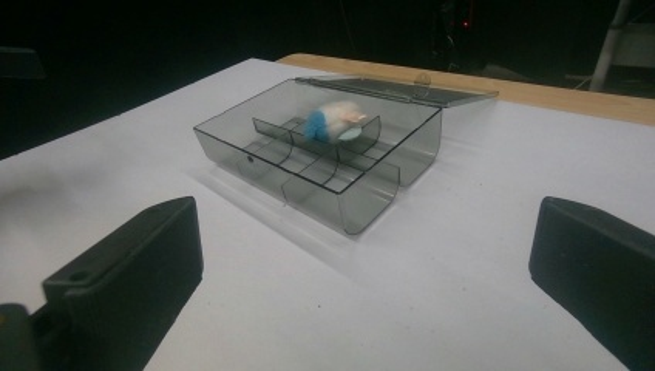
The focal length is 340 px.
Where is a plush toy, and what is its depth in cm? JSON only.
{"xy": [337, 116], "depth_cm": 28.0}
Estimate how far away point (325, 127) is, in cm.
28.1
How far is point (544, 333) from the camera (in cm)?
15.9
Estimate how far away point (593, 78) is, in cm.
133.7
